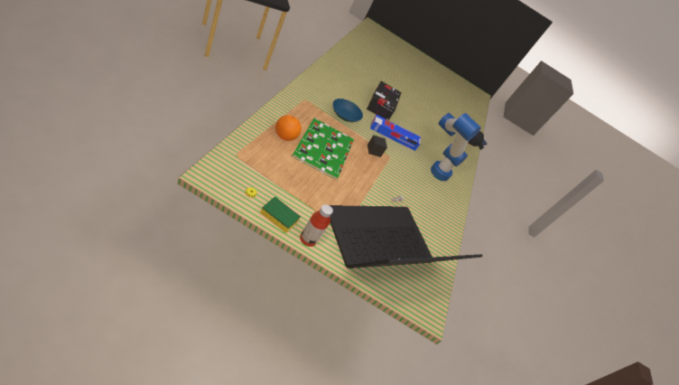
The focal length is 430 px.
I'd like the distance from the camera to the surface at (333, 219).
121 cm
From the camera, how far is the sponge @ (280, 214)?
113 cm
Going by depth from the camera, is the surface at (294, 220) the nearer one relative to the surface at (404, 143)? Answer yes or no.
yes
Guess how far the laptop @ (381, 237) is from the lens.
124 cm
